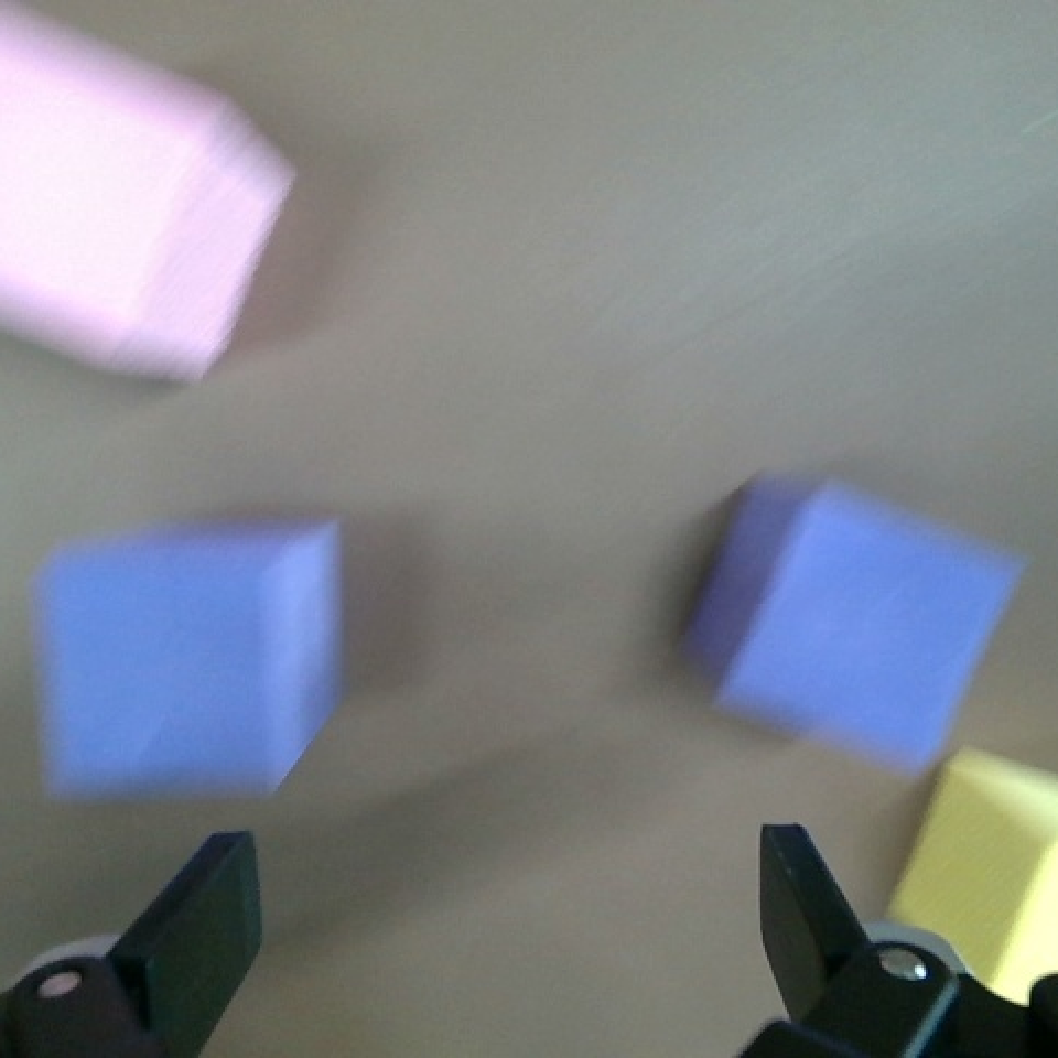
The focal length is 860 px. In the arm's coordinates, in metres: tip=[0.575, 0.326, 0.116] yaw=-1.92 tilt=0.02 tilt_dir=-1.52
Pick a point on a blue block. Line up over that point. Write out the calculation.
Blue block: at (188, 638)
Going straight down, the gripper lands at: (526, 674)
Offset right in the picture ≈ -0.086 m
Offset up in the picture ≈ 0.027 m
Picture right, in the arm's axes = (cos(yaw), sin(yaw)) = (cos(-1.92), sin(-1.92)) = (-0.342, -0.940)
Picture up, in the arm's axes = (-sin(yaw), cos(yaw)) = (0.940, -0.342)
Move = offset right × picture right + offset up × picture up = -0.086 × (-0.342, -0.940) + 0.027 × (0.940, -0.342) = (0.055, 0.072) m
Target = tip + move = (0.575, 0.326) + (0.055, 0.072) = (0.630, 0.398) m
Length of the move = √(0.055² + 0.072²) = 0.091 m
Lined up before moving (within 0.02 m)? 0.091 ≥ 0.02, so no
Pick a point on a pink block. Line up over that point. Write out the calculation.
Pink block: at (84, 199)
Going straight down, the gripper lands at: (526, 674)
Offset right in the picture ≈ -0.100 m
Offset up in the picture ≈ 0.135 m
Picture right, in the arm's axes = (cos(yaw), sin(yaw)) = (cos(-1.92), sin(-1.92)) = (-0.342, -0.940)
Picture up, in the arm's axes = (-sin(yaw), cos(yaw)) = (0.940, -0.342)
Move = offset right × picture right + offset up × picture up = -0.100 × (-0.342, -0.940) + 0.135 × (0.940, -0.342) = (0.161, 0.048) m
Target = tip + move = (0.575, 0.326) + (0.161, 0.048) = (0.736, 0.374) m
Length of the move = √(0.161² + 0.048²) = 0.168 m
Lined up before moving (within 0.02 m)? 0.168 ≥ 0.02, so no
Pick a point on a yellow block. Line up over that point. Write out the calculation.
Yellow block: at (1039, 871)
Going straight down, the gripper lands at: (526, 674)
Offset right in the picture ≈ 0.147 m
Offset up in the picture ≈ -0.048 m
Picture right, in the arm's axes = (cos(yaw), sin(yaw)) = (cos(-1.92), sin(-1.92)) = (-0.342, -0.940)
Picture up, in the arm's axes = (-sin(yaw), cos(yaw)) = (0.940, -0.342)
Move = offset right × picture right + offset up × picture up = 0.147 × (-0.342, -0.940) + (-0.048) × (0.940, -0.342) = (-0.095, -0.122) m
Target = tip + move = (0.575, 0.326) + (-0.095, -0.122) = (0.480, 0.204) m
Length of the move = √((-0.095)² + (-0.122)²) = 0.155 m
Lined up before moving (within 0.02 m)? 0.155 ≥ 0.02, so no
